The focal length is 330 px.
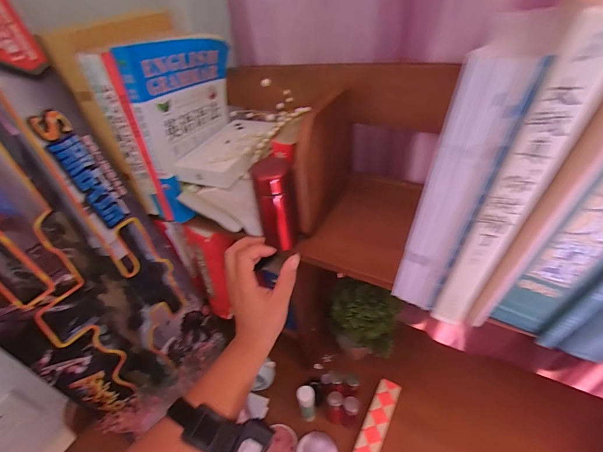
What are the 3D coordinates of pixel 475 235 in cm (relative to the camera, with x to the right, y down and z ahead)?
(14.5, 0.8, 27.4)

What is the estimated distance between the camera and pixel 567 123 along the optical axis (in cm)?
19.8

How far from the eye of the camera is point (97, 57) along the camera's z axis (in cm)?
39.1

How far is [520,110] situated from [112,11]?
1.841 ft

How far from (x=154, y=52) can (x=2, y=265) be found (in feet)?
1.020

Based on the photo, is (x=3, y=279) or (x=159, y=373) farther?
(x=159, y=373)

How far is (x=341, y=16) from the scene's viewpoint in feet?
1.570

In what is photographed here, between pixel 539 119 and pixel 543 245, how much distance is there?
114mm

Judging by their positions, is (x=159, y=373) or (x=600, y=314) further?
(x=159, y=373)

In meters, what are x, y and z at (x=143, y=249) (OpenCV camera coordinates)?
(-0.256, 0.037, 0.531)

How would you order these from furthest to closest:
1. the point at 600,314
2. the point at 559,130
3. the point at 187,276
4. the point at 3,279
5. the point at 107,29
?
the point at 187,276 > the point at 107,29 > the point at 3,279 > the point at 600,314 > the point at 559,130

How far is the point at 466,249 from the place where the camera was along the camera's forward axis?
0.944ft

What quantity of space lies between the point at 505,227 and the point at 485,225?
1.4cm

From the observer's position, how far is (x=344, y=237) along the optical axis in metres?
0.461

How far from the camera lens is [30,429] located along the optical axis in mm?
596

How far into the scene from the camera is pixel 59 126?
15.77 inches

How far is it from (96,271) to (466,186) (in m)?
0.503

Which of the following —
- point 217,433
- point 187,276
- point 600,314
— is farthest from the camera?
point 187,276

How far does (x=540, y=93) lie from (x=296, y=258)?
10.62 inches

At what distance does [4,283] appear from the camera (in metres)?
0.395

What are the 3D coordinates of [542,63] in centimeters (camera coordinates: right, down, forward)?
(14.1, -9.5, 19.2)

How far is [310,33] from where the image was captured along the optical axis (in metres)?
0.500

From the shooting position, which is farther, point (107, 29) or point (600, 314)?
point (107, 29)
